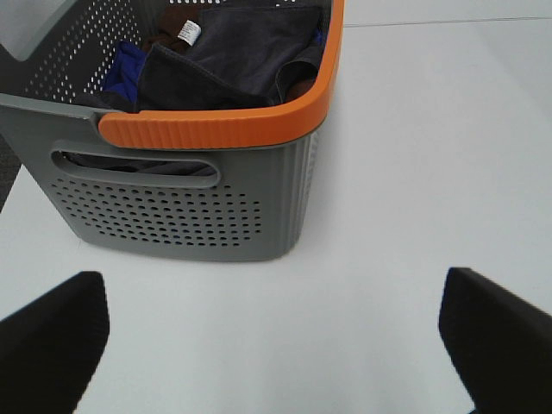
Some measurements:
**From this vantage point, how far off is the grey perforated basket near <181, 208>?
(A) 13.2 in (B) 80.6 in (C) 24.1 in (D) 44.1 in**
(A) 13.2 in

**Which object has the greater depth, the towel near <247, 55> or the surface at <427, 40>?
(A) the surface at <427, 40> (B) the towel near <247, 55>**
(A) the surface at <427, 40>

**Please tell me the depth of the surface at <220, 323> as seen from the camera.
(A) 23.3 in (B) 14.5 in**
(B) 14.5 in

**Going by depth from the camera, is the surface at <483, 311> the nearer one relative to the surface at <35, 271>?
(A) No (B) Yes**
(B) Yes

